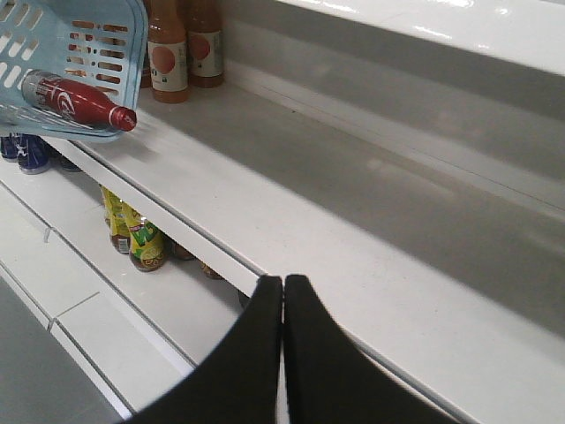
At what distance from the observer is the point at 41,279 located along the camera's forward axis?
111.0 cm

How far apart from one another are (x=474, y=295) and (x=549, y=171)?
20.9cm

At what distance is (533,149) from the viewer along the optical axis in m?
0.548

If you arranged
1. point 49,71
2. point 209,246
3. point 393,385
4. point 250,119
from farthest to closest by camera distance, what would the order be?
point 250,119
point 49,71
point 209,246
point 393,385

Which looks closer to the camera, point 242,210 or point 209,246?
point 209,246

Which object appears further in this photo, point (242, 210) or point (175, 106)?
point (175, 106)

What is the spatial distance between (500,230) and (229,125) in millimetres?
433

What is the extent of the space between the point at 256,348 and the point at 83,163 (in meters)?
0.630

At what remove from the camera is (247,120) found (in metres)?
0.751

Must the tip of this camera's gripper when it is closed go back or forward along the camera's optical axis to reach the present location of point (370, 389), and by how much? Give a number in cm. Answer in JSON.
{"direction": "back", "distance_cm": 5.4}

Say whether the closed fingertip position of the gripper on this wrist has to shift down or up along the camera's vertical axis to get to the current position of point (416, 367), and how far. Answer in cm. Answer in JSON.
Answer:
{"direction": "down", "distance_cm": 11.5}

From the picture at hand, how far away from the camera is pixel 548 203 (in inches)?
22.08

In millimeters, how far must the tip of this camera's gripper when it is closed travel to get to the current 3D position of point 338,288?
336

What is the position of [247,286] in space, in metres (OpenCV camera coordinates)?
(-0.038, 0.093, 0.461)

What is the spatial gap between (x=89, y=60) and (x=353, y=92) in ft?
1.316

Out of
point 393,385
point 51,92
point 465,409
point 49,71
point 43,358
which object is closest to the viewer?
point 393,385

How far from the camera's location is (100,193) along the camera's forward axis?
1.053 metres

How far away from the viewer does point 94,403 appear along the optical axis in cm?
110.6

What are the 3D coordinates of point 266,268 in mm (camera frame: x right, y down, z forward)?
(-18, 74, 460)

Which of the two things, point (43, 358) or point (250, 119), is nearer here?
point (250, 119)

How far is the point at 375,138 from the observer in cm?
69.9

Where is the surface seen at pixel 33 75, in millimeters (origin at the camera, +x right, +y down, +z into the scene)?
(-354, -177, 623)

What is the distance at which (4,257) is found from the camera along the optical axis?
1.153m

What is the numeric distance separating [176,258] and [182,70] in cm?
36.9

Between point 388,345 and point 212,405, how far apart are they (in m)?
0.363

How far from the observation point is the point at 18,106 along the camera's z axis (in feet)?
2.057

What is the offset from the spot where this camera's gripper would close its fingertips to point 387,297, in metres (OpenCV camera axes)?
(0.106, 0.069, 0.322)
